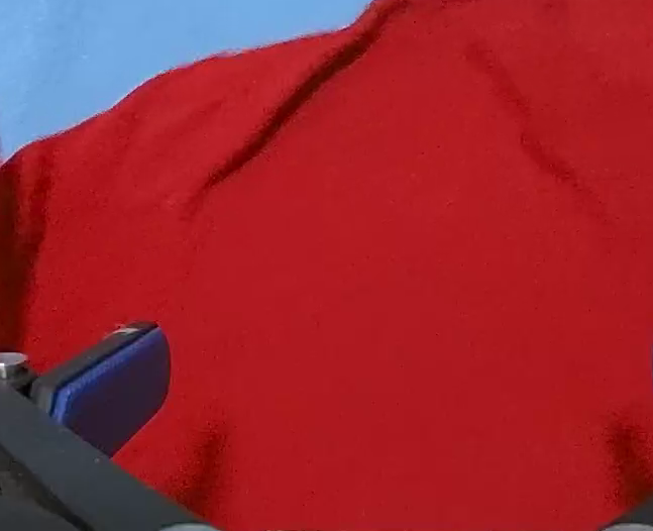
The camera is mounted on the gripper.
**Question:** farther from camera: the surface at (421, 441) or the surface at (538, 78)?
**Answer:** surface at (538, 78)

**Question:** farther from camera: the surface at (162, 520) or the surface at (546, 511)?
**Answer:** surface at (546, 511)

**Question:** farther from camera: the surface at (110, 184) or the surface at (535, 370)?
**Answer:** surface at (110, 184)

